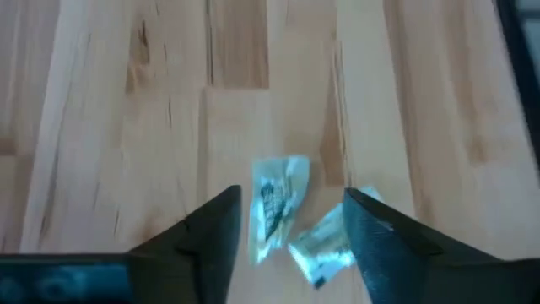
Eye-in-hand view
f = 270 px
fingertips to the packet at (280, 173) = 50 mm
